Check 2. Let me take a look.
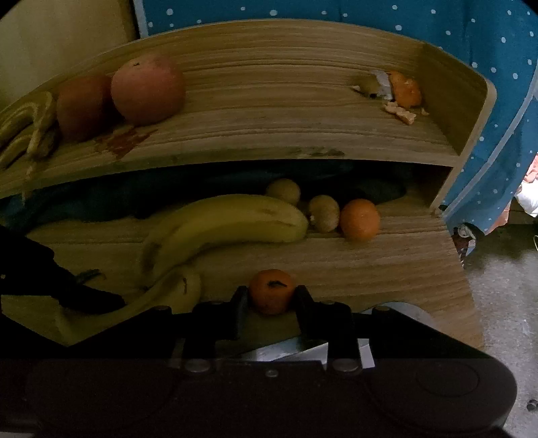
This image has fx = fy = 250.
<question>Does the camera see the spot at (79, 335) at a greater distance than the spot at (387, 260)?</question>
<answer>no</answer>
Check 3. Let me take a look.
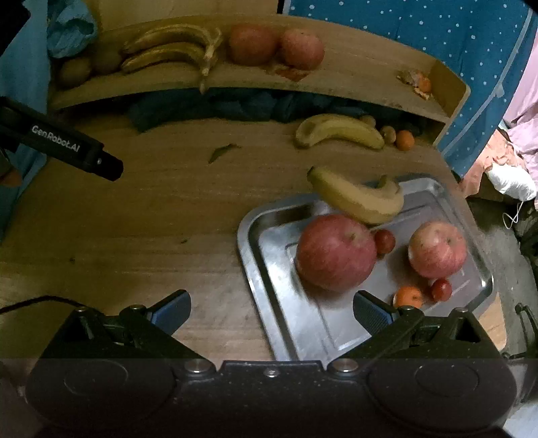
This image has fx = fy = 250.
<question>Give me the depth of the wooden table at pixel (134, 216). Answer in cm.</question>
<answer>roughly 24.4 centimeters</answer>
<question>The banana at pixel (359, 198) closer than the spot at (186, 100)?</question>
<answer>yes</answer>
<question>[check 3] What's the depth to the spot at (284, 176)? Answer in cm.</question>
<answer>roughly 29.1 centimeters</answer>
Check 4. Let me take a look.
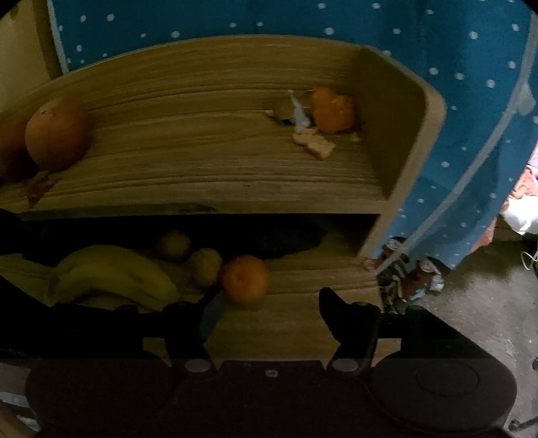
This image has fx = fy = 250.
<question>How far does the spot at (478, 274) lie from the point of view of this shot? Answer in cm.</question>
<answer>roughly 97.9 centimeters</answer>
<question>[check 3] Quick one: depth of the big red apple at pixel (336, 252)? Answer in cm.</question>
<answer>roughly 19.0 centimeters</answer>
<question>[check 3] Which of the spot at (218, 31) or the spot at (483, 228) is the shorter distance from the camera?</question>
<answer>the spot at (218, 31)</answer>
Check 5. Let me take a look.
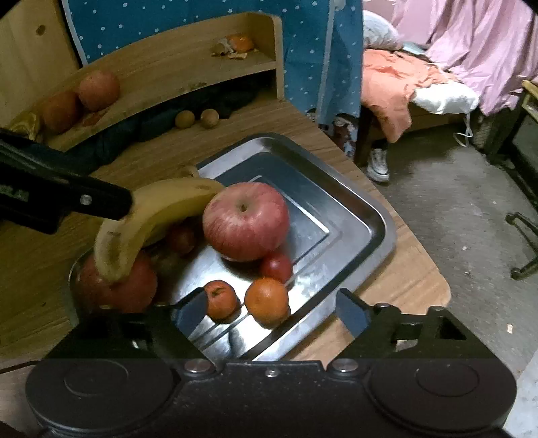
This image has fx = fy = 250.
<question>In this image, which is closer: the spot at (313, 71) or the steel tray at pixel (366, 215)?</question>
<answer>the steel tray at pixel (366, 215)</answer>
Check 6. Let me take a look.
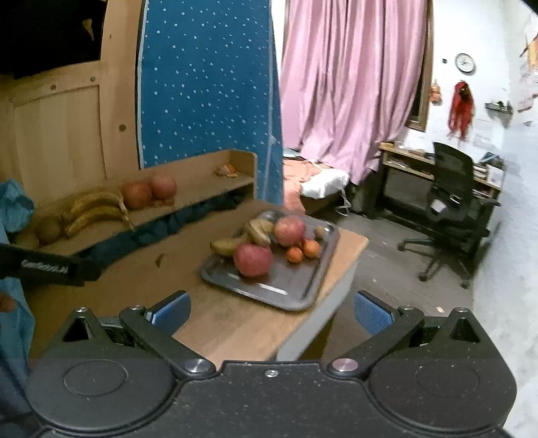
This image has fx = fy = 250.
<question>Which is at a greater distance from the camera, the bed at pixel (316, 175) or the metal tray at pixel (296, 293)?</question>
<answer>the bed</answer>
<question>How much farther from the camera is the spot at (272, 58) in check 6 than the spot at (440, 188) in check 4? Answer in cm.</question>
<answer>44.5 centimeters</answer>
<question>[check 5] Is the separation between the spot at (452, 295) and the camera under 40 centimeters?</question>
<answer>no</answer>
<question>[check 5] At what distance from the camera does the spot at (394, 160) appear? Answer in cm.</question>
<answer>roughly 129.0 centimeters</answer>
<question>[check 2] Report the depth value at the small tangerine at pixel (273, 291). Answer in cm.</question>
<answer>roughly 13.6 centimeters</answer>
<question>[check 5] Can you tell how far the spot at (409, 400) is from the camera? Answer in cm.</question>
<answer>roughly 3.9 centimeters</answer>
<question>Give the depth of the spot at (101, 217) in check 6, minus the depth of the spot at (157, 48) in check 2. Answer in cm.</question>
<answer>27.6 centimeters</answer>
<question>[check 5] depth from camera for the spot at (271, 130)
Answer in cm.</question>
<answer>roughly 31.6 centimeters</answer>
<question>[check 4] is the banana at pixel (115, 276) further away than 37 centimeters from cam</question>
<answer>no</answer>
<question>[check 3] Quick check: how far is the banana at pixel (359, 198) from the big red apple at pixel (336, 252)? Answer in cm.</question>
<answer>roughly 5.4 centimeters</answer>
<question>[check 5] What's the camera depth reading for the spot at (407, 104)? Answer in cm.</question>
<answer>roughly 90.9 centimeters</answer>
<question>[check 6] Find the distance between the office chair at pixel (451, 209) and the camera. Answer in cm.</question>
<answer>roughly 138.7 centimeters</answer>
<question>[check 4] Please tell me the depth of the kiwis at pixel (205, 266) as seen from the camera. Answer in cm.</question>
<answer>roughly 16.6 centimeters</answer>
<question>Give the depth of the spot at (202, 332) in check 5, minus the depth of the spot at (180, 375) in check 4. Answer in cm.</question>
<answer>13.7 centimeters</answer>
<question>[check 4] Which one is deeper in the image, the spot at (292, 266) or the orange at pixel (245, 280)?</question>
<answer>the spot at (292, 266)</answer>
